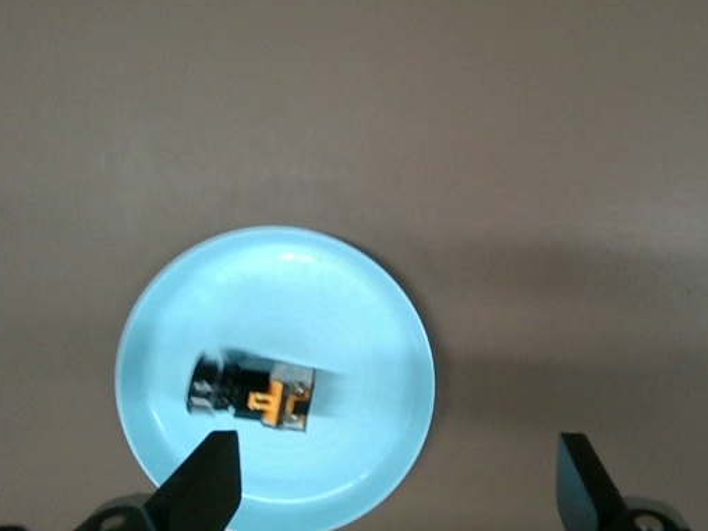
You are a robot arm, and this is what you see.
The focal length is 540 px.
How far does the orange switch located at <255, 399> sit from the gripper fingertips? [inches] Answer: Around 6.3 in.
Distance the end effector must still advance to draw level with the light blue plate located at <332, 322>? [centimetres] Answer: Around 16.5 cm.
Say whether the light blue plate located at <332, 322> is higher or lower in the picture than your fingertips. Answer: Higher.
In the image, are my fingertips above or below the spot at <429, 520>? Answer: Above.
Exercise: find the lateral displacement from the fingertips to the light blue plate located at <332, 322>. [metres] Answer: Left: 0.051 m.
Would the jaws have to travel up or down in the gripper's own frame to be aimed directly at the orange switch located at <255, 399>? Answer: Down.
